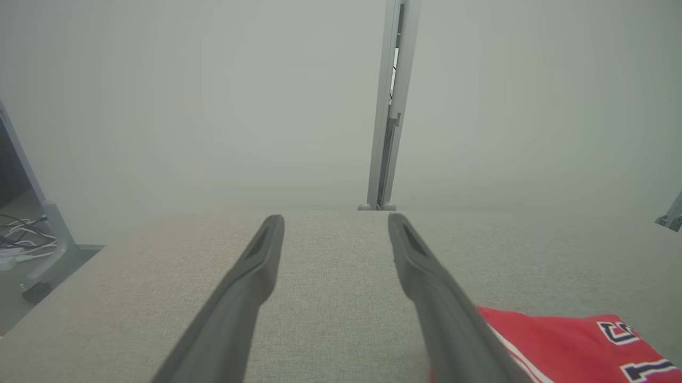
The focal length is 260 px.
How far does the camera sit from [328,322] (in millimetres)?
261

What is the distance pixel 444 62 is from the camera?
0.63 m

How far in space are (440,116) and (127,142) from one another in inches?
33.52

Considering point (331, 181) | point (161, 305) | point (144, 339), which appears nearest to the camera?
point (144, 339)

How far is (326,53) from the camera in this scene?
0.61 m

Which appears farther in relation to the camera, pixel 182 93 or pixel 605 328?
pixel 182 93

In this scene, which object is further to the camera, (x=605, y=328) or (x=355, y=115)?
(x=355, y=115)

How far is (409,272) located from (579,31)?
2.837 ft

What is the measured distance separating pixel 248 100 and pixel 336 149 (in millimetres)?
255

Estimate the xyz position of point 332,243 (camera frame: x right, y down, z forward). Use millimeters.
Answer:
(-15, 63, 385)

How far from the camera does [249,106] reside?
0.66 metres

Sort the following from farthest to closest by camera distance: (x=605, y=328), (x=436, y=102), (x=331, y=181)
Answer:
(x=331, y=181), (x=436, y=102), (x=605, y=328)

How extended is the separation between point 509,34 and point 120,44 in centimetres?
91.9

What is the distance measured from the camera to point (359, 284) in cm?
30.7

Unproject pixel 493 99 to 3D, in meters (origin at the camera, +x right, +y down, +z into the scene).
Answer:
(0.392, -0.262, 0.670)

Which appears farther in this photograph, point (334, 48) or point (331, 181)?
point (331, 181)

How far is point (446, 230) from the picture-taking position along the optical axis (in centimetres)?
43.2

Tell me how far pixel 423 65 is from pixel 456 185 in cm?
35.5

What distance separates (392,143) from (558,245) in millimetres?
444

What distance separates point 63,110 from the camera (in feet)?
2.12

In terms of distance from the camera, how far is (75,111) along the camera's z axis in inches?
25.60

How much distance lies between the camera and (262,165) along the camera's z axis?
733mm

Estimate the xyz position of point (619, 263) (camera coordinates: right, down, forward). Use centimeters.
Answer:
(40.4, 9.3, 36.0)
